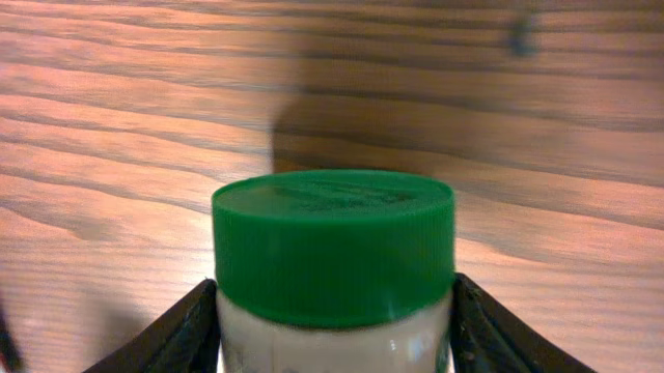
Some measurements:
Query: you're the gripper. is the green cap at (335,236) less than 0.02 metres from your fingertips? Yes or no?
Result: no
